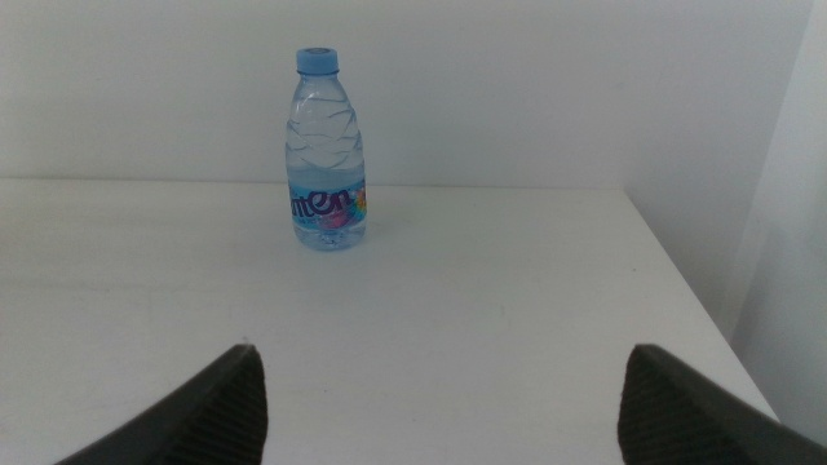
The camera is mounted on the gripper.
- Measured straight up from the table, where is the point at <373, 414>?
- Its height is 0.0 centimeters.
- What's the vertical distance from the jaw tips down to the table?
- The drop is 17.2 centimeters.
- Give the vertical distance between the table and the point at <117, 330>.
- It's 0.0 centimeters up.
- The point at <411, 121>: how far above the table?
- It's 7.6 centimeters up.
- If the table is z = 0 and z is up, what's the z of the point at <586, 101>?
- It's 10.0 centimeters up.
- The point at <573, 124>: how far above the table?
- Its height is 7.5 centimeters.
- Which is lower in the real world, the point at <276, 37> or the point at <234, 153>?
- It's the point at <234, 153>.
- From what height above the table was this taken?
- It's 25.5 centimeters up.
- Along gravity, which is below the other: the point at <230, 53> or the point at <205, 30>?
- The point at <230, 53> is lower.
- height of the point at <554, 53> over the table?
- It's 14.8 centimeters up.
